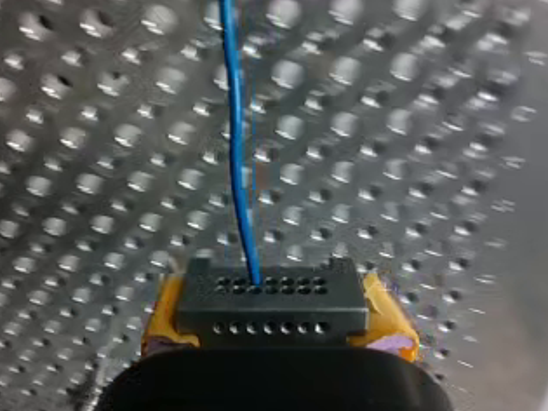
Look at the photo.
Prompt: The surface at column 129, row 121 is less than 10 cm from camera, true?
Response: No

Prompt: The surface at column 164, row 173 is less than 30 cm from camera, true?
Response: Yes

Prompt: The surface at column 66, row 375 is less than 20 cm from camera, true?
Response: No

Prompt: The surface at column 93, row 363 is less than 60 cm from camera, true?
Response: Yes

